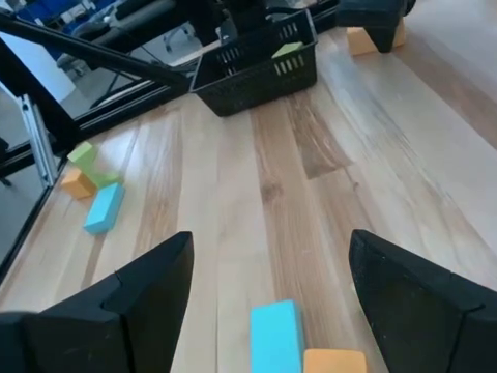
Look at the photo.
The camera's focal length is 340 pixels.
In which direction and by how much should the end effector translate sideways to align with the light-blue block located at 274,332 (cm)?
Just about 0.8cm to the right.

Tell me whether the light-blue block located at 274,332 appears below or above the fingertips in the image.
The light-blue block located at 274,332 appears below the fingertips in the image.

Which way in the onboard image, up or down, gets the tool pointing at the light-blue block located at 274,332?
Direction: down.

